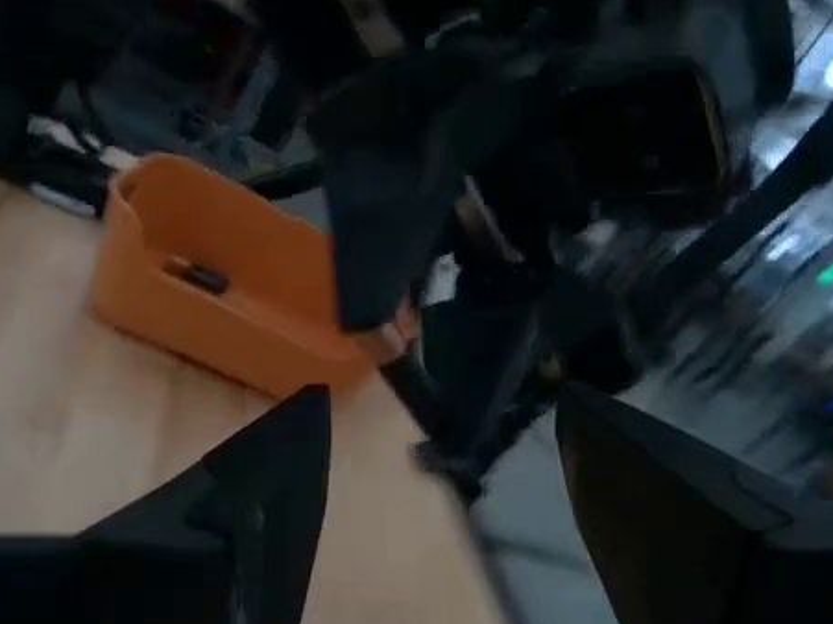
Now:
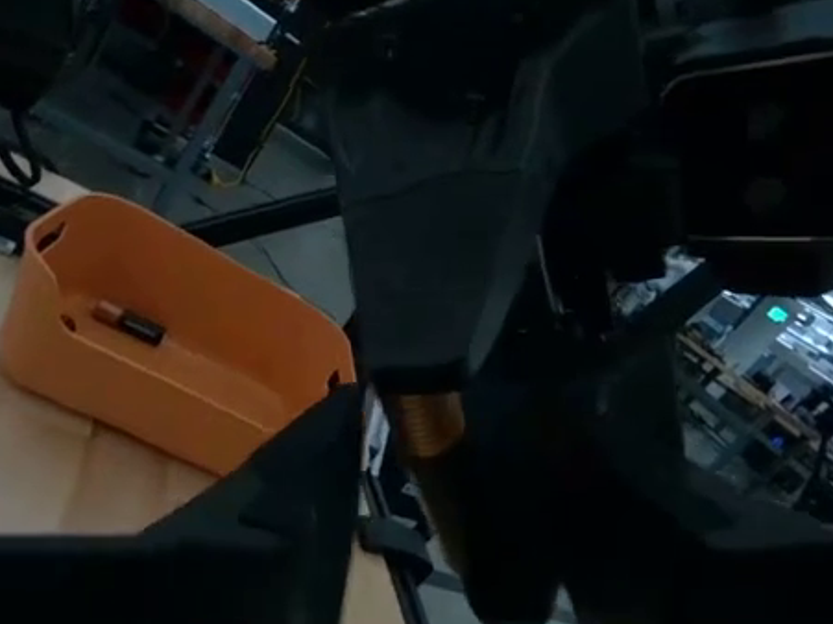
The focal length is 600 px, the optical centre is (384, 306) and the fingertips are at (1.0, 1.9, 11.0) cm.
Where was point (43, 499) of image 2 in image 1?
[142, 418]
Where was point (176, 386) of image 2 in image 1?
[252, 322]
